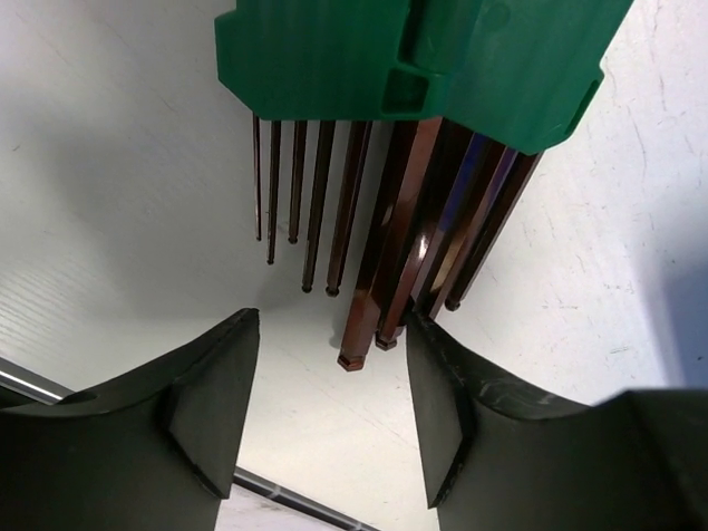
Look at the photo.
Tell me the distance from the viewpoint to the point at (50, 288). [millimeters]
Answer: roughly 144 mm
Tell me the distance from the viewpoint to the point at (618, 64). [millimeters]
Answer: roughly 99 mm
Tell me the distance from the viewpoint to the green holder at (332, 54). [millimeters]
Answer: roughly 77 mm
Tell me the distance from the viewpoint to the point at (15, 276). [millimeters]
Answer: roughly 139 mm
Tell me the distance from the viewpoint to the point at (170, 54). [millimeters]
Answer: roughly 95 mm
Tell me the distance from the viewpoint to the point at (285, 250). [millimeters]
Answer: roughly 135 mm
